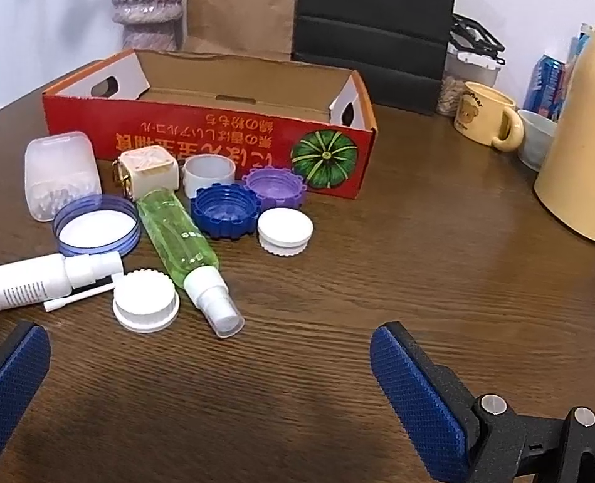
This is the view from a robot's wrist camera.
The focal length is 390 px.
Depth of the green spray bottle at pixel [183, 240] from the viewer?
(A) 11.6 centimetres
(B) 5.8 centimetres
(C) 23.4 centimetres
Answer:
C
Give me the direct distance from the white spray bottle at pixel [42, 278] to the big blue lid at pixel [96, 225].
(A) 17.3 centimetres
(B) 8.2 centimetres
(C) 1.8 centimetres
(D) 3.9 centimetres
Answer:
B
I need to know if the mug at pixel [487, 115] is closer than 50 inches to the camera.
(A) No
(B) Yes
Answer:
B
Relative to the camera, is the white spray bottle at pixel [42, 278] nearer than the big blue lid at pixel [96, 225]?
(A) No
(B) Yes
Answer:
B
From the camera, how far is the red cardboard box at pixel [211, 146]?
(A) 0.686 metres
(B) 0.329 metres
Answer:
B
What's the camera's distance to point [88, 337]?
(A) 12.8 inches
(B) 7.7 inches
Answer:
B
